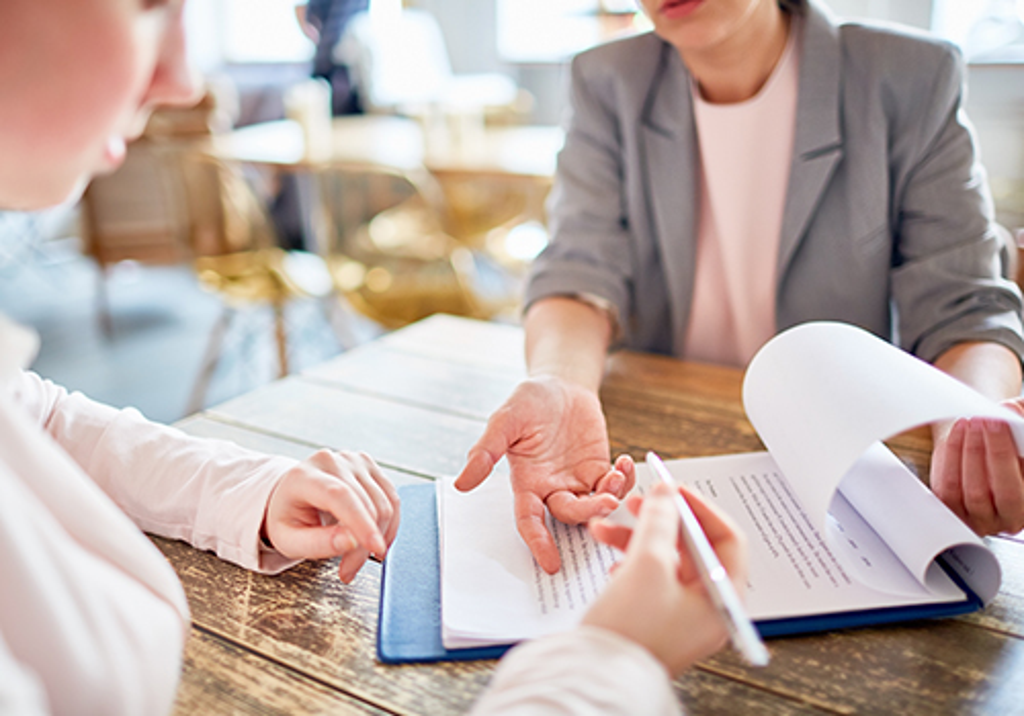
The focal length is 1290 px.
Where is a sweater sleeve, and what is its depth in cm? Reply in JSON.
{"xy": [164, 473], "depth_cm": 77.7}
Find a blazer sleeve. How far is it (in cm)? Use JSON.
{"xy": [588, 201], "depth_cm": 118.4}
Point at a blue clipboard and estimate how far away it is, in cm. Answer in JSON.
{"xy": [422, 596], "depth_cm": 70.8}
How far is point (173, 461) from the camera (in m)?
0.78
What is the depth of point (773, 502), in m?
0.80
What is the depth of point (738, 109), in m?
1.15
